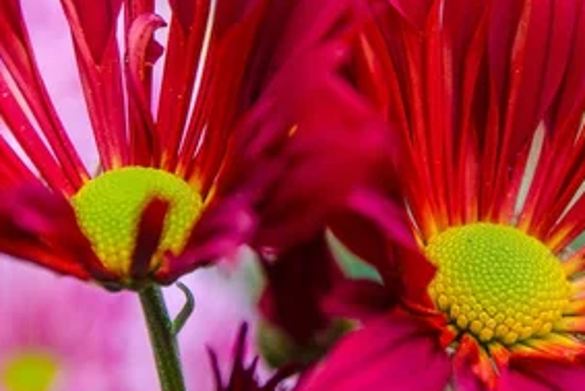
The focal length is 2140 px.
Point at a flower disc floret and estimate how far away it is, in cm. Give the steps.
Pixel: (497, 282)
Edge pixels: (426, 249), (563, 313)
Size in pixels = sqrt((563 - 426)**2 + (313 - 249)**2) = 151 px
True size ~ 1.7 cm
Depth = focal length * true size / size in pixels = 2140 * 1.7 / 151 = 24.1 cm
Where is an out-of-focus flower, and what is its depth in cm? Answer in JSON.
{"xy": [48, 354], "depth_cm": 41.9}
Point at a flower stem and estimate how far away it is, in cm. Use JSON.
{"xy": [170, 379], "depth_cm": 22.1}
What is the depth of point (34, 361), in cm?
41.9
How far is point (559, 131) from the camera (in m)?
0.25
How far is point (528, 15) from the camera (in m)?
0.24
